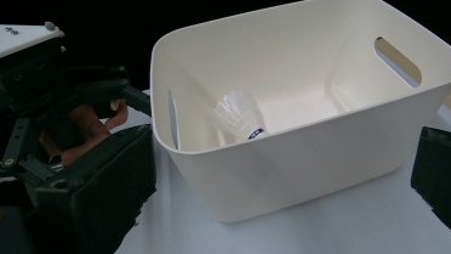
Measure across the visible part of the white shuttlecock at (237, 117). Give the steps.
True span ≈ 5.3 cm
Edges: (221, 126), (256, 108)
Span in the image = √((256 - 221)² + (126 - 108)²) = 39 px
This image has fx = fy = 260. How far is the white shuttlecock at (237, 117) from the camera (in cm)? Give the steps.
Distance = focal length × true span / span in the image = 260 × 5.3 / 39 = 35.3 cm
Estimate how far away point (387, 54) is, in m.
0.477
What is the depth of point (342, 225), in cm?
27.6
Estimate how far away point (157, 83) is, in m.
0.241
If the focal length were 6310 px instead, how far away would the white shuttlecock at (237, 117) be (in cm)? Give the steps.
Distance = focal length × true span / span in the image = 6310 × 5.3 / 39 = 857.5 cm
